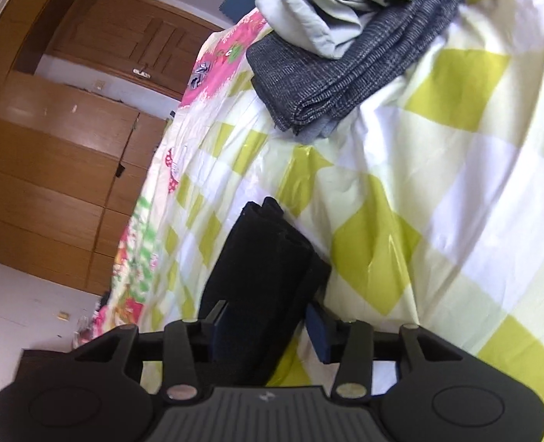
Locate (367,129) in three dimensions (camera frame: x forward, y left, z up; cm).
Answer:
(17.2, -6.1, 5.9)

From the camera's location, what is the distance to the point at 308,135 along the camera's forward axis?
22.7 centimetres

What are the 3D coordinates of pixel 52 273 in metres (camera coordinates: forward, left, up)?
(2.007, 1.968, -0.436)

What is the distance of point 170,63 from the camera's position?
7.845 feet

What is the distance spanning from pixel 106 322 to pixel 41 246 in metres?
1.548

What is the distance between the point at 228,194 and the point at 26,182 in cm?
240.2

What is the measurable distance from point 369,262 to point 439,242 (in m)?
0.037

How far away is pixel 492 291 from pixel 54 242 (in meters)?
2.692

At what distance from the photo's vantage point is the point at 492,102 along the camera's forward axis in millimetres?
95

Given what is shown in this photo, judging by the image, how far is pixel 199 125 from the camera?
623 mm

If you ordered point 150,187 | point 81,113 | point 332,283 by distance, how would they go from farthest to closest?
point 81,113 > point 150,187 > point 332,283

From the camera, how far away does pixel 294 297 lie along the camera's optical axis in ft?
0.481

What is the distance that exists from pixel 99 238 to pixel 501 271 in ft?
8.400

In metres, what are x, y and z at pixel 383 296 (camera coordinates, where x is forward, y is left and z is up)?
(0.120, -0.051, -0.033)

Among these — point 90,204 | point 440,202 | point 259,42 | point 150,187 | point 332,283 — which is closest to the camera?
point 440,202

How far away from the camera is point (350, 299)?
0.447 feet

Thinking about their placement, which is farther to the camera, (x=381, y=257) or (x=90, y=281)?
(x=90, y=281)

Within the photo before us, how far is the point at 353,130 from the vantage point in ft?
0.610

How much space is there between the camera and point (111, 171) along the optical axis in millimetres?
2019

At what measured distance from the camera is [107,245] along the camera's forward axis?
2.172 m

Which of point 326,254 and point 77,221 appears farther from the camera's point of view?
point 77,221

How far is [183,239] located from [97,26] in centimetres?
293.0

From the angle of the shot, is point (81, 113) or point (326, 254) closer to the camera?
point (326, 254)
